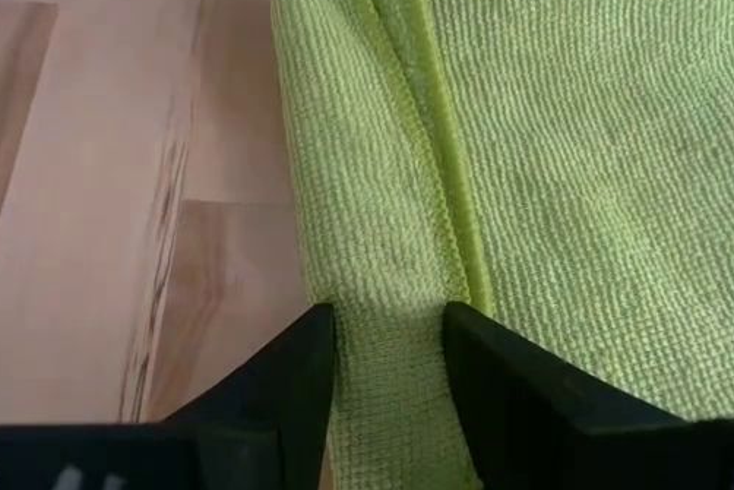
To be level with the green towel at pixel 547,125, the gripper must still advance 0.03 metres.
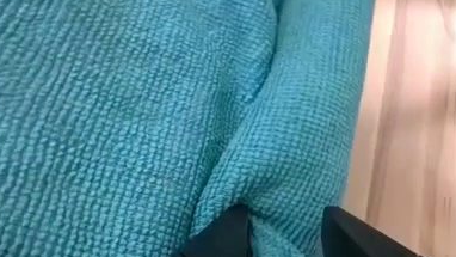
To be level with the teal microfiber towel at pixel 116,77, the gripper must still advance 0.01 metres.
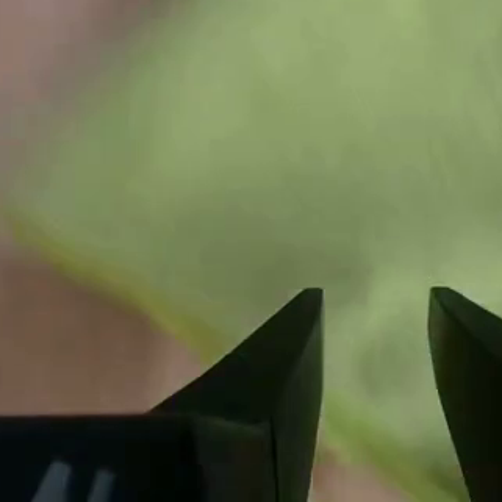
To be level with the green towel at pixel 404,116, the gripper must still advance 0.03 metres.
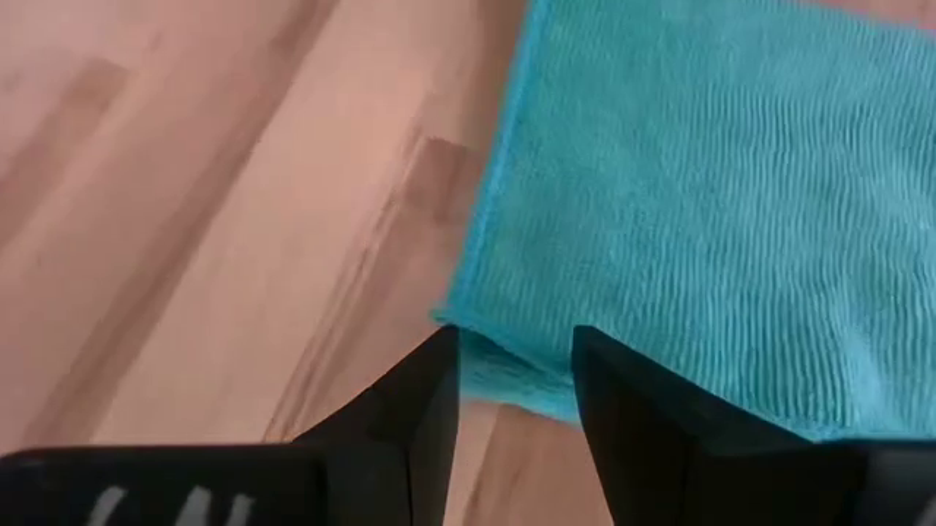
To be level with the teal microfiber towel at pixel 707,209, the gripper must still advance 0.04 metres.
